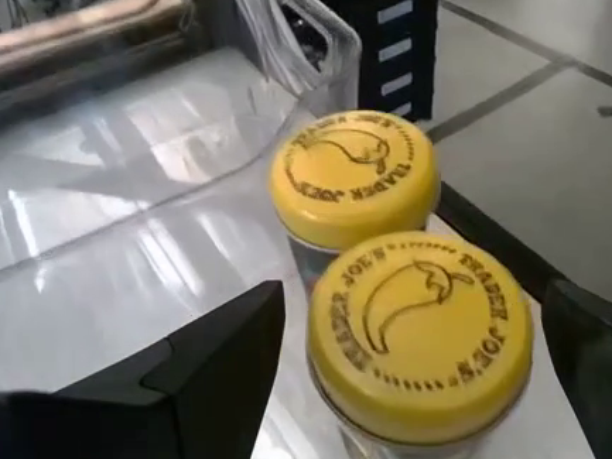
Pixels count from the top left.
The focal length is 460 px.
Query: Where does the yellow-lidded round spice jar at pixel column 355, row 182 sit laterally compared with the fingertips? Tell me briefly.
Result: 1.6 cm to the left.
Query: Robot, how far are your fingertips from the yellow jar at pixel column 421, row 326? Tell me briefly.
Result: Around 1.9 cm, I'd say.
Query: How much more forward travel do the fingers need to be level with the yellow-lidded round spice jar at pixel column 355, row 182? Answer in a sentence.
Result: That'd be 3.4 cm.
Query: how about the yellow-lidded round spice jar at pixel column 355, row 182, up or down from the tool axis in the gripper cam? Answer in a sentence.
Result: Head up to aim at the yellow-lidded round spice jar at pixel column 355, row 182.
